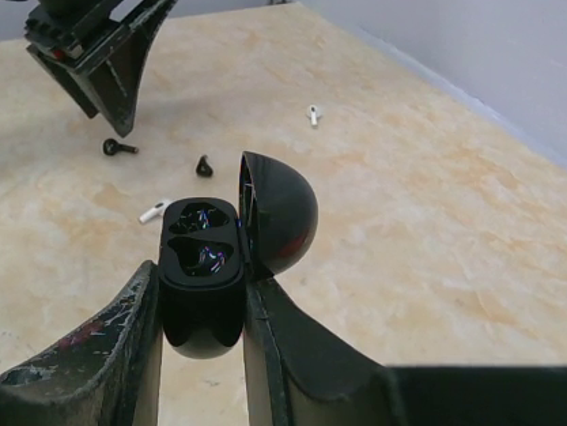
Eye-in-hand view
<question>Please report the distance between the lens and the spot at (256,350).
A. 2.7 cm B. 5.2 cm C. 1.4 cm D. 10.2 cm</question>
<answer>D</answer>
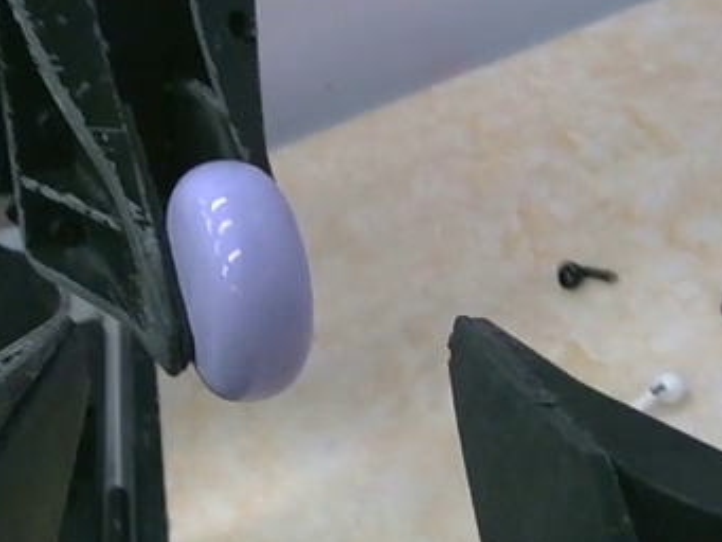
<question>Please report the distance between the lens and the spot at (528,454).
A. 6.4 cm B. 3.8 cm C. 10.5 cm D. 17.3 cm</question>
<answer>C</answer>
